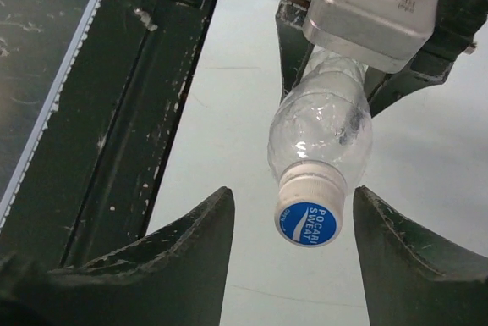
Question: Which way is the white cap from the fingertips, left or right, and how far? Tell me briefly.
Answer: 0.8 centimeters to the right, approximately.

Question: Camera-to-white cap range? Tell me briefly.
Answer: Close to 15.2 centimeters.

